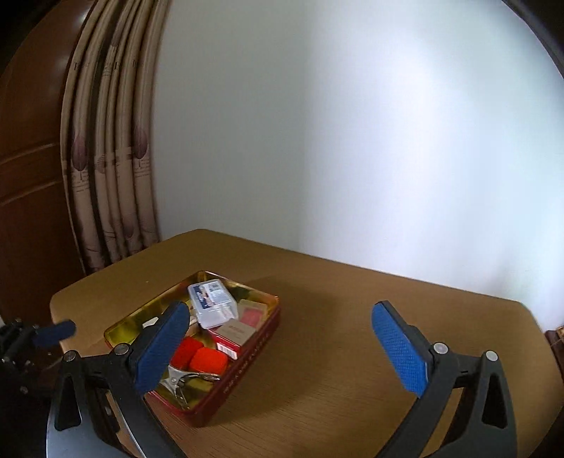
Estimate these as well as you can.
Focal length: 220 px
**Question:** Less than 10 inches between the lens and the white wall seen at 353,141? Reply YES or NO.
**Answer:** NO

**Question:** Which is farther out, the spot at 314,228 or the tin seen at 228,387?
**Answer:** The spot at 314,228

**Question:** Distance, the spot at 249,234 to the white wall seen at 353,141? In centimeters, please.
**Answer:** About 42.3 centimeters

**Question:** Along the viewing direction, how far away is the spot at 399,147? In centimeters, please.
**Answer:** About 43.8 centimeters

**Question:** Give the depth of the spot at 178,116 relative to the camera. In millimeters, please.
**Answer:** About 664 millimeters

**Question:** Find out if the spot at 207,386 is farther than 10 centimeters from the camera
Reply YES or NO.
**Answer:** YES

